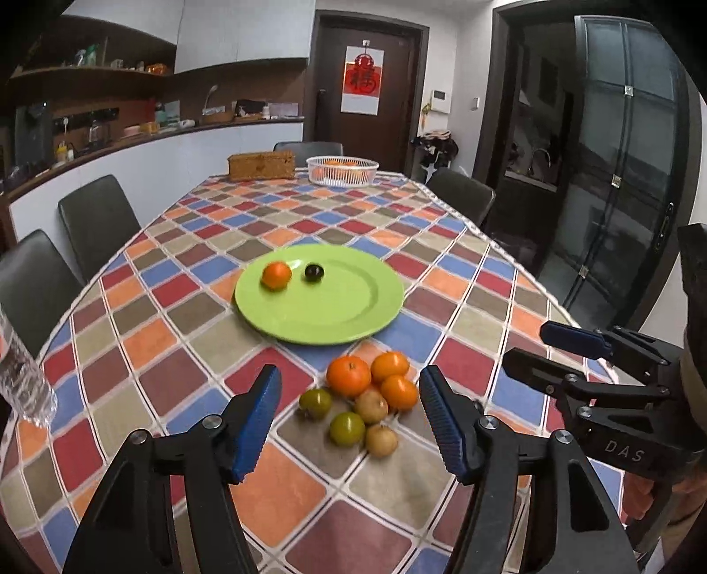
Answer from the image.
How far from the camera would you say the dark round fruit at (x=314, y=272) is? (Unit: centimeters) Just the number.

37.2

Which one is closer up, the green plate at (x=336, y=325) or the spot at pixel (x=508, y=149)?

green plate at (x=336, y=325)

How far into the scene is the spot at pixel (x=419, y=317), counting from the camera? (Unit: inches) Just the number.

13.6

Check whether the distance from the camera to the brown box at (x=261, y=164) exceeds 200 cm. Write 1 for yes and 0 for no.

0

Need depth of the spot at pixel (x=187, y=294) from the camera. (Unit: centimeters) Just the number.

34.3

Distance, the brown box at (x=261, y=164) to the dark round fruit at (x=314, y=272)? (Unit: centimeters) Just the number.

73.6

